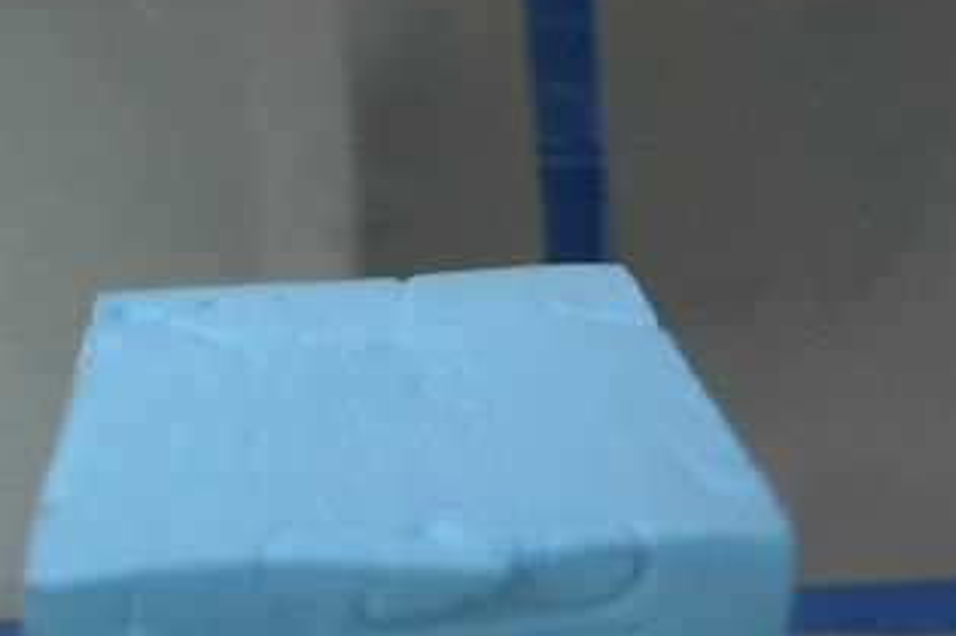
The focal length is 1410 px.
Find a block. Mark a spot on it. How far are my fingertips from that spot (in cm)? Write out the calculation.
Where the fingertips would meet: at (379, 619), depth ~ 16.0 cm
Block: at (406, 555), depth ~ 11.0 cm
Forward = object depth - fingertip depth = 11.0 - 16.0 = -5.0 cm
Right of the fingertips ~ -0.2 cm
Down from the fingertips ~ -2.3 cm
Distance = sqrt(forward**2 + right**2 + down**2) = sqrt((-5.0)**2 + (-0.2)**2 + (-2.3)**2) = 5.5 cm
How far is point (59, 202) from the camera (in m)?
0.220
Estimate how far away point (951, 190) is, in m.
0.207
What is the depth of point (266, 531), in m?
0.113
